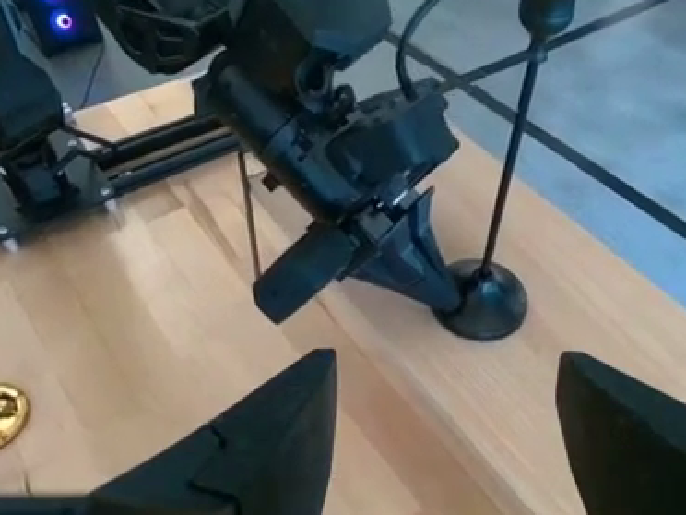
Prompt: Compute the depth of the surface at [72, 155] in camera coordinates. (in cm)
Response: The estimated depth of the surface at [72, 155] from the camera is 68.1 cm.

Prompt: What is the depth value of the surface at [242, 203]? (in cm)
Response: In camera coordinates, the surface at [242, 203] has a depth of 70.3 cm.

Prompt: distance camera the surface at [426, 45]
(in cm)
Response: From the viewpoint of this photo, the surface at [426, 45] is 264.0 cm away.

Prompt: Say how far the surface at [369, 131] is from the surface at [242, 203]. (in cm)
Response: A straight line from the surface at [369, 131] to the surface at [242, 203] would be 38.6 cm long.

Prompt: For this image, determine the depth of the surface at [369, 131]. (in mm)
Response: In this image, the depth of the surface at [369, 131] is roughly 339 mm.

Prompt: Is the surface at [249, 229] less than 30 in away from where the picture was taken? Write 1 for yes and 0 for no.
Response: 1

